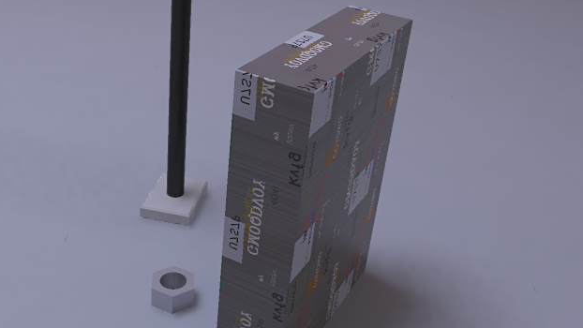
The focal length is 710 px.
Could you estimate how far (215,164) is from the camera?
885 mm

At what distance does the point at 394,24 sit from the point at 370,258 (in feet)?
0.885

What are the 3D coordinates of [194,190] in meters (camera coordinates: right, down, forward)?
(-0.110, 0.030, 0.799)

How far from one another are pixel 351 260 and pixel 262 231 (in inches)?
6.86

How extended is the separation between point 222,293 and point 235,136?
140 mm

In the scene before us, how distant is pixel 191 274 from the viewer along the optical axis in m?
0.662

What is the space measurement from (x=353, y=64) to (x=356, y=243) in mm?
219

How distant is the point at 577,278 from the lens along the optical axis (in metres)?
0.760

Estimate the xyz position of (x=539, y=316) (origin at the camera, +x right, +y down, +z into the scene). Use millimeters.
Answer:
(237, 146, 699)

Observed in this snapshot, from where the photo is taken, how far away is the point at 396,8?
1.558 meters

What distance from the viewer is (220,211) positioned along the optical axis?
79.6 centimetres

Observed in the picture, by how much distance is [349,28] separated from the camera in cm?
56.4

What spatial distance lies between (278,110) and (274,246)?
107 mm

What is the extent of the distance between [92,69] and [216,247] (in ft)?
1.631

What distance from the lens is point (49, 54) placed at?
1.140 meters

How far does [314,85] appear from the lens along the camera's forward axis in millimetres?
456

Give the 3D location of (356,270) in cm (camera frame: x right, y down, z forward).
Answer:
(6.3, 10.3, 69.7)

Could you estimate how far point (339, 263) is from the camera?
24.88 inches
